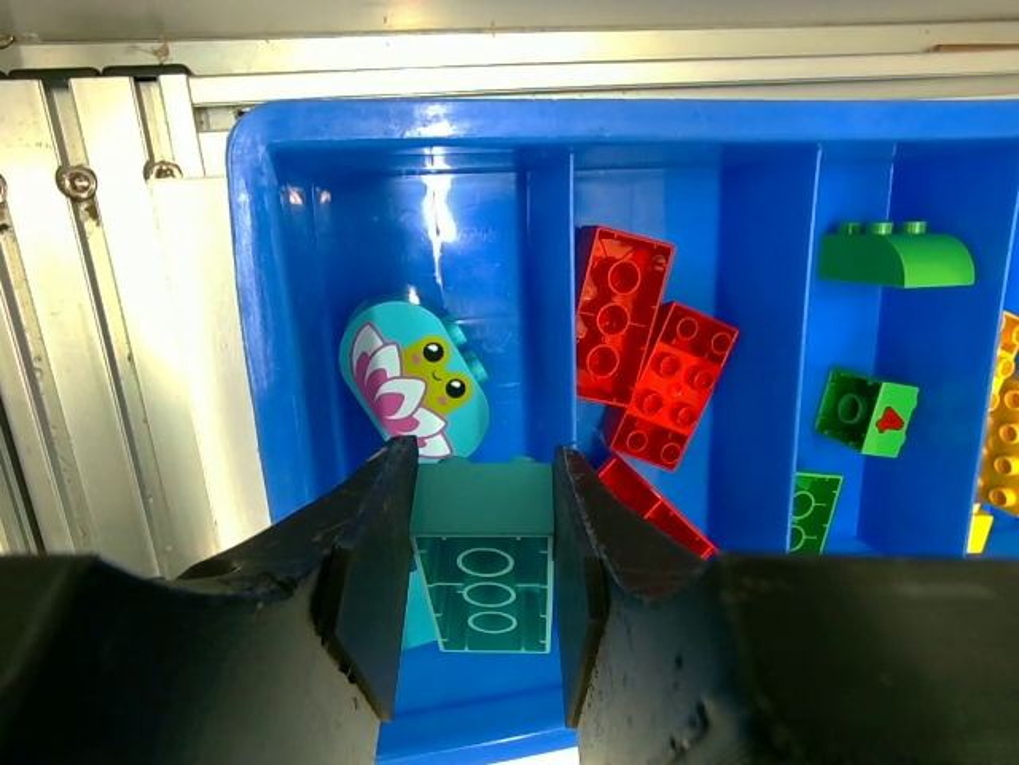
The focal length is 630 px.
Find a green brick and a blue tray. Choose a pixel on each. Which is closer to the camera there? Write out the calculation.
Green brick: at (865, 413), depth ≈ 26.2 cm
Blue tray: at (454, 203), depth ≈ 23.3 cm
Comparison: 23.3 < 26.2
Answer: blue tray
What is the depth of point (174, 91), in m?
0.23
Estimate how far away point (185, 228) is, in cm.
22.4
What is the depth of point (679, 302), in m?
0.24
